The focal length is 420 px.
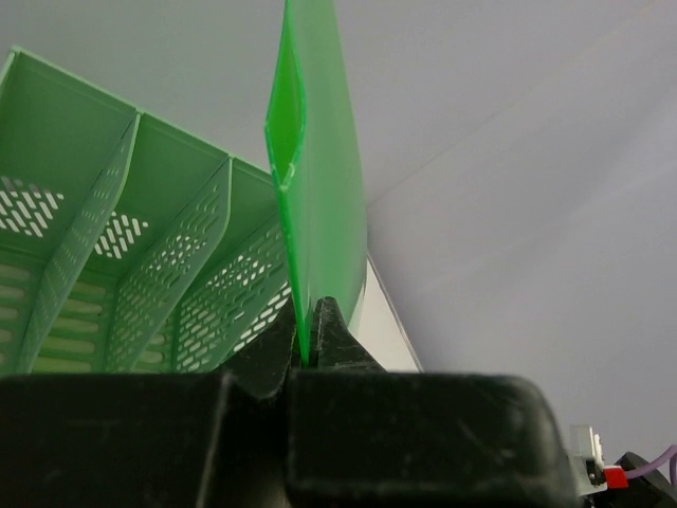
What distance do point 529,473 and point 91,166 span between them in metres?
0.403

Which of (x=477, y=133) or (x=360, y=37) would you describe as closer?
(x=360, y=37)

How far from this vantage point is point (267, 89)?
505 mm

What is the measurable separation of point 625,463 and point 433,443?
644 mm

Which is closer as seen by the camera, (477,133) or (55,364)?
(55,364)

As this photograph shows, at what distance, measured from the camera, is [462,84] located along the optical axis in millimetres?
674

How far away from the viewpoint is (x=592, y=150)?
2.397 feet

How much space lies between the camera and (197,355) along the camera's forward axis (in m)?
0.487

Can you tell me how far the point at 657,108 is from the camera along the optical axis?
673 millimetres

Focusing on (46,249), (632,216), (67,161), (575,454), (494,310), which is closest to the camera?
(67,161)

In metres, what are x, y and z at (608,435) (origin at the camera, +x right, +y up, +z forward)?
(0.500, -0.319, 0.737)

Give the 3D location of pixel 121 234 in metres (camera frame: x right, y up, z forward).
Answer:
(-0.225, 0.025, 0.444)

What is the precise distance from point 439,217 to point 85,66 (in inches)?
28.20

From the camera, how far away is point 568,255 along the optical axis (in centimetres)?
76.4

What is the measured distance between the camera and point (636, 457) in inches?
20.51

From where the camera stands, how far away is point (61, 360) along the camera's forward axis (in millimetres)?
440

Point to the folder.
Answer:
(312, 159)

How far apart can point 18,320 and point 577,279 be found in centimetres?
84.6
